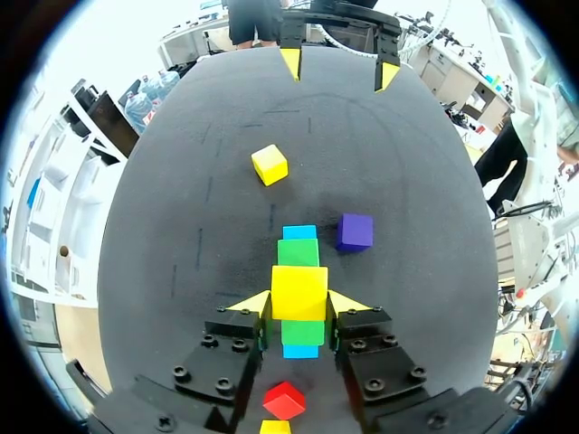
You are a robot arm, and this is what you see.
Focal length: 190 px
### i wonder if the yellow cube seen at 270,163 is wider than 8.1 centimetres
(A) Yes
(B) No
(B)

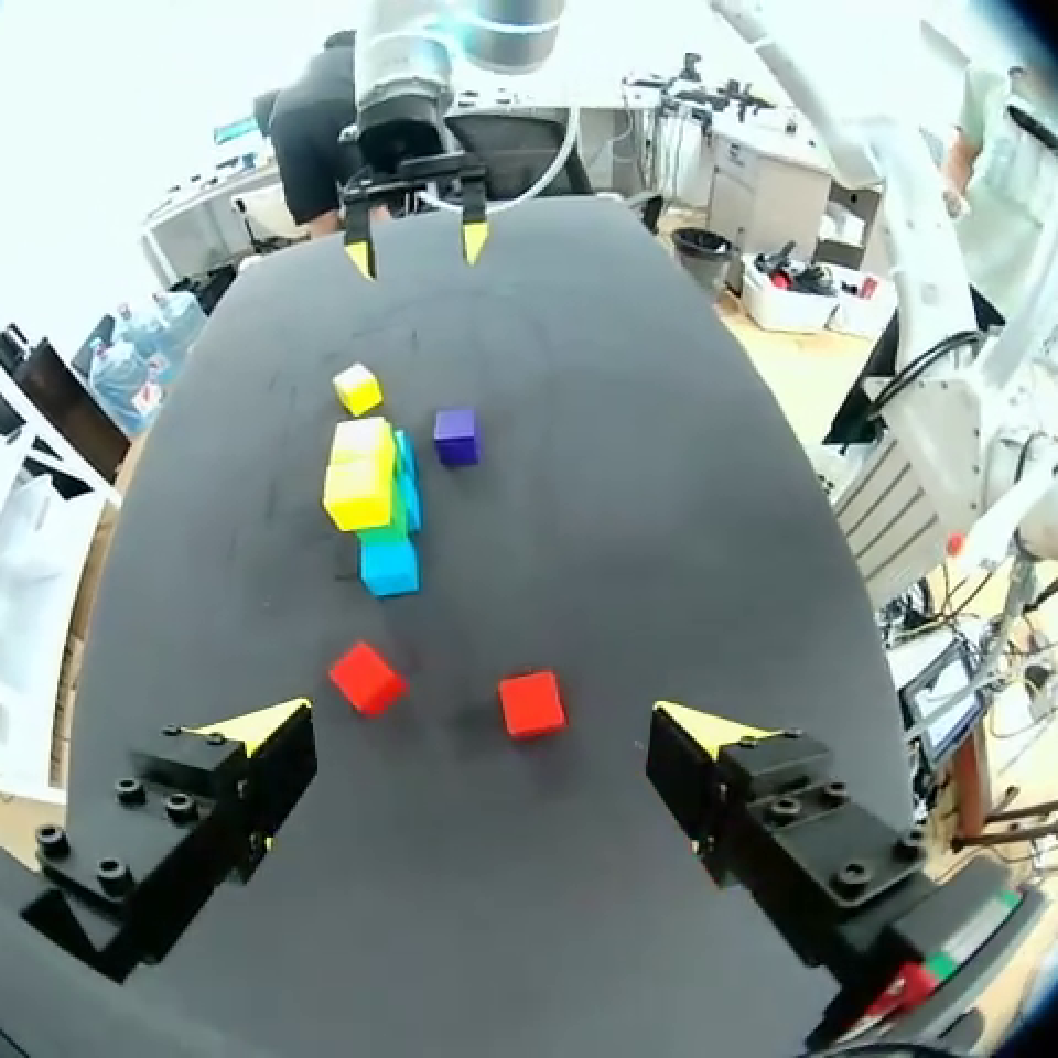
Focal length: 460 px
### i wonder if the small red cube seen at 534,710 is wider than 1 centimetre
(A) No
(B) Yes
(B)

